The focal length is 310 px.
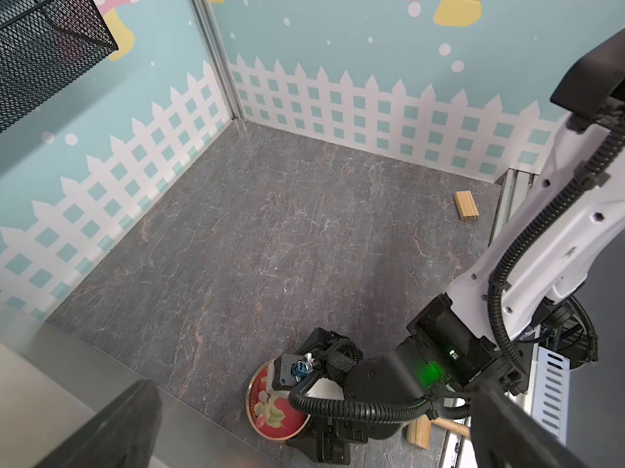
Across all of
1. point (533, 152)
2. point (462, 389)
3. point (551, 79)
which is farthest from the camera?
point (533, 152)

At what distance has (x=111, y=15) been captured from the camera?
1.894 ft

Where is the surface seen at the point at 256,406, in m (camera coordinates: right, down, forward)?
(-0.077, 0.222, 0.440)

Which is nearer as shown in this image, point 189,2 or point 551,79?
point 551,79

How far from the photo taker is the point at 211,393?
1.626ft

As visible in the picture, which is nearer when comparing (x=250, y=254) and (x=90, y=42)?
(x=90, y=42)

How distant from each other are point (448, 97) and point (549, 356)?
449mm

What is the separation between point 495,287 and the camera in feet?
0.87

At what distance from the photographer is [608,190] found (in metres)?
0.20

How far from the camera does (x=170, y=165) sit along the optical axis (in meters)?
0.80

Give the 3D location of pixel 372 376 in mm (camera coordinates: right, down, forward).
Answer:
(57, 125, 300)

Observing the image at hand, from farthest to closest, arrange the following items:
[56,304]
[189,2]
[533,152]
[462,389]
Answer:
[189,2] > [56,304] > [533,152] > [462,389]

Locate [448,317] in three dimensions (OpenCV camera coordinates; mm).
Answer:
(133, 76, 310)

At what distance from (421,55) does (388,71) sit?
0.07 m

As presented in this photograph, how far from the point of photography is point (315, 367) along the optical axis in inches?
13.59

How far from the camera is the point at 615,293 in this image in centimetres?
49.5

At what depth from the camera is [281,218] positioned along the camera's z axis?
67.0 cm

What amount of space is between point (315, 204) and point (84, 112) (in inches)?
18.91

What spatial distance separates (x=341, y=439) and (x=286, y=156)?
0.59m

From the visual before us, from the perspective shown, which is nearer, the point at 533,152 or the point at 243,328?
the point at 243,328

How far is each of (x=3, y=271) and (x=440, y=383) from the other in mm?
726

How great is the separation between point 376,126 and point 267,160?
277 millimetres

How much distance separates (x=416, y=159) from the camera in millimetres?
753
